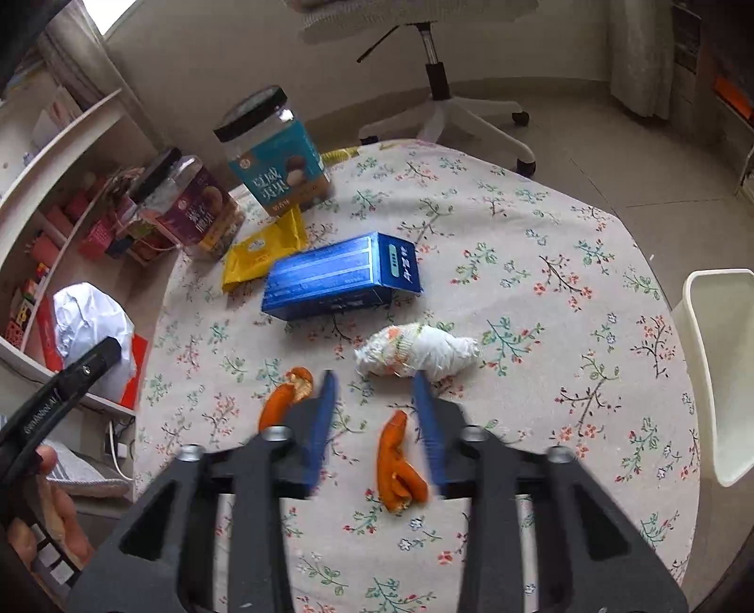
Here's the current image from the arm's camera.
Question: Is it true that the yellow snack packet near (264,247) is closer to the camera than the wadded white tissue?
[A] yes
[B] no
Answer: B

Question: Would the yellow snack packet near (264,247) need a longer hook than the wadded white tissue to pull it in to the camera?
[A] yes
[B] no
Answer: A

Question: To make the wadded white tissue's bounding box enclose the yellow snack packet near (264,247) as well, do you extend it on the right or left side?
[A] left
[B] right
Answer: A

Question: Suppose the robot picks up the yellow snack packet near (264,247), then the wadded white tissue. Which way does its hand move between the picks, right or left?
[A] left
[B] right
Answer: B

